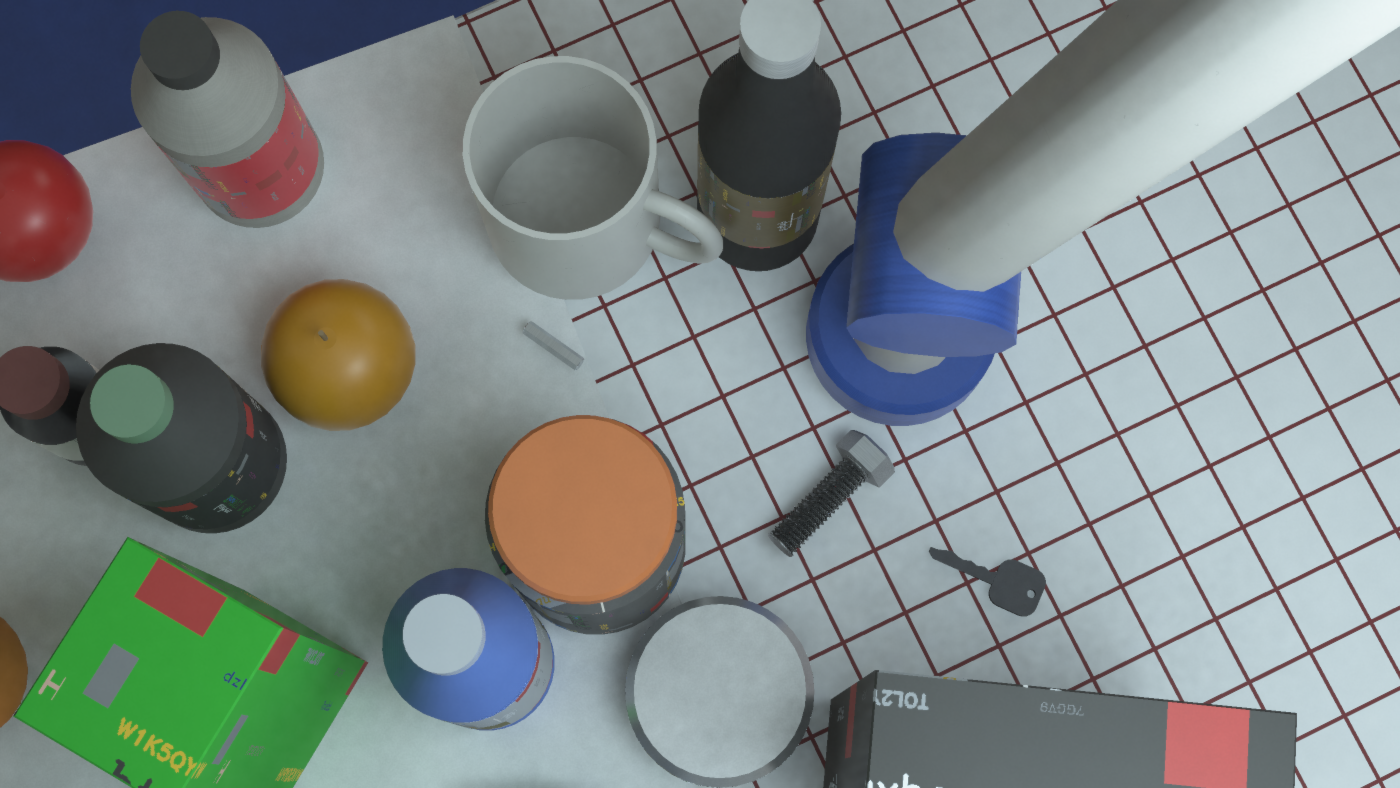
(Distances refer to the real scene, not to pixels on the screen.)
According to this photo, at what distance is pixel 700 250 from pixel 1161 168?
0.33 meters

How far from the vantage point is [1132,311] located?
0.91m

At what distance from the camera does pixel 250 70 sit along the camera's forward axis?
2.645ft

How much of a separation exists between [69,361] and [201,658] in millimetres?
204

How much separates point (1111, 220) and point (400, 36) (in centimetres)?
36.5

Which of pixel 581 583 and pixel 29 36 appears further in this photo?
pixel 29 36

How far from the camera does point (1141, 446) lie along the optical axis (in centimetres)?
89.7

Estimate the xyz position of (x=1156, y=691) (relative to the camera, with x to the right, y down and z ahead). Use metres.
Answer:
(0.213, 0.139, 0.873)

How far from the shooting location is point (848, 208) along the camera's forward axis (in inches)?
36.28

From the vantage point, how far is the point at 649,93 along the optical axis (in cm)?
93.3

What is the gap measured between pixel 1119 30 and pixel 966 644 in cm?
40.6

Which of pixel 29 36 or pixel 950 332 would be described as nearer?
pixel 950 332

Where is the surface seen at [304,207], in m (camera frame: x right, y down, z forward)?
(-0.194, -0.091, 0.918)

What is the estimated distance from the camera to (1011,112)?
61.9cm

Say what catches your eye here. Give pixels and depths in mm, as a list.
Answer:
- bottle [768, 137]: 756 mm
- jar [588, 523]: 758 mm

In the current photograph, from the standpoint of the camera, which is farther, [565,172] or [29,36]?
[29,36]

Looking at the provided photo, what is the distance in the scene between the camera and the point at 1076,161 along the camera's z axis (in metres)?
0.58

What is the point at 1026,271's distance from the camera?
915mm
